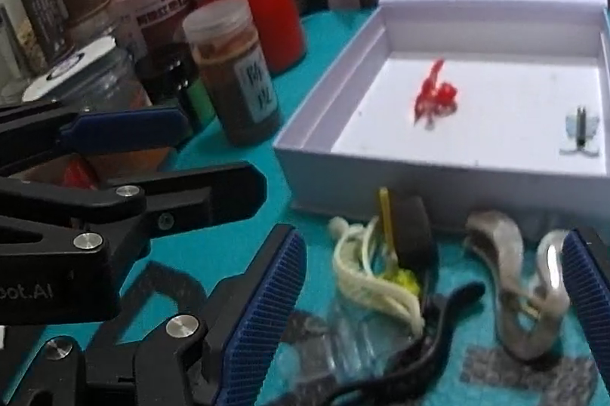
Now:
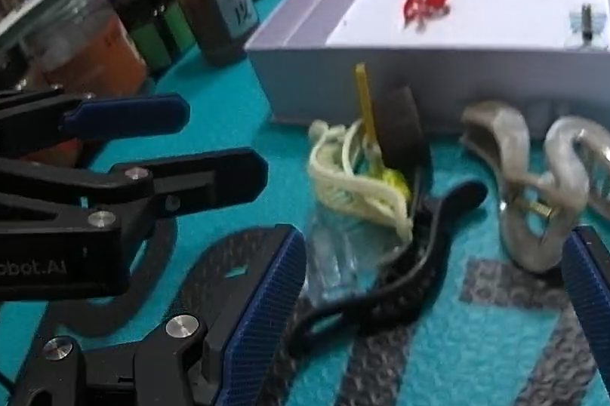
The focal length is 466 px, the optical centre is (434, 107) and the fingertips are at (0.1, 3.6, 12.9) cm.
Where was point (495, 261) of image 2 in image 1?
[490, 349]
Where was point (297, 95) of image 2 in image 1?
[318, 186]
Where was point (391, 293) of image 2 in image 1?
[404, 376]
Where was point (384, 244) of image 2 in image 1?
[397, 332]
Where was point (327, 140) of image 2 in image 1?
[347, 239]
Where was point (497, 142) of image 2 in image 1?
[496, 250]
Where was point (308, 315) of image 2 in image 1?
[333, 391]
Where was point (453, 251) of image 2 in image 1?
[454, 339]
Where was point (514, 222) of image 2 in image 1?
[507, 319]
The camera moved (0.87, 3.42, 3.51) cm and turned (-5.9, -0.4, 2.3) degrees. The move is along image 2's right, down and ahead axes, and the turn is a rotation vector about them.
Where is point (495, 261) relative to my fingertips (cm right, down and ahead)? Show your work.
In image 1: (490, 349)
Lens distortion: too large to triangulate
Depth: about 19.6 cm
Right of the camera: about 2.7 cm
Down from the camera: about 6.8 cm
Offset = (right, down, depth) - fingertips = (2.7, 6.8, 19.6) - (0.1, 3.6, 12.9) = (2.6, 3.2, 6.7) cm
Would closing now pinch that exact spot? no
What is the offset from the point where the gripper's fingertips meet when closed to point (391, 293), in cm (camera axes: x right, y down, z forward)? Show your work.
In image 1: (404, 376)
Lens distortion: noticeable, but triangulation still works here
Corrected for the turn = (404, 376) rotated by (5.9, 0.4, -2.3) degrees = (418, 316)
Disparity in x = 418 - 391 = 27 px
Pixels from centre = 418 - 434 = -16 px
Depth = (focal length * move right - pixels from centre * move ahead) / disparity = (466 * 0.87 - (-16) * 3.51) / 27 = (405.42 - (-56.16)) / 27 = 461.58 / 27 = 17.1 cm
Right of the camera: about -1.7 cm
Down from the camera: about 7.3 cm
Offset = (right, down, depth) - fingertips = (-1.7, 7.3, 17.1) - (0.1, 3.6, 12.9) = (-1.8, 3.7, 4.2) cm
Would closing now pinch that exact spot? no
